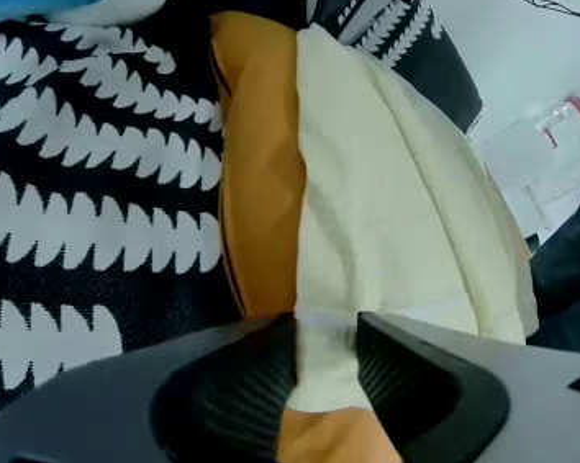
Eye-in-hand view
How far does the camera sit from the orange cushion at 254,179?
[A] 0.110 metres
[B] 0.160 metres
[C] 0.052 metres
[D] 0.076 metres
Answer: [B]
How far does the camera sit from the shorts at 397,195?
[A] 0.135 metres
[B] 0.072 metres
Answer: [A]
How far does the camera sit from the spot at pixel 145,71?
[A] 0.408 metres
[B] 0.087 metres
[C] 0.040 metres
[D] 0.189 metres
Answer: [D]
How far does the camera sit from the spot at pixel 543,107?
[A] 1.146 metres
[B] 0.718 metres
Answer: [B]
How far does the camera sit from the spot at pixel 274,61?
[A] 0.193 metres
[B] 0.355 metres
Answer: [A]
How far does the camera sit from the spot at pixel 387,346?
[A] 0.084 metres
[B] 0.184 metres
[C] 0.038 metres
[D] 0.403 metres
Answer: [A]
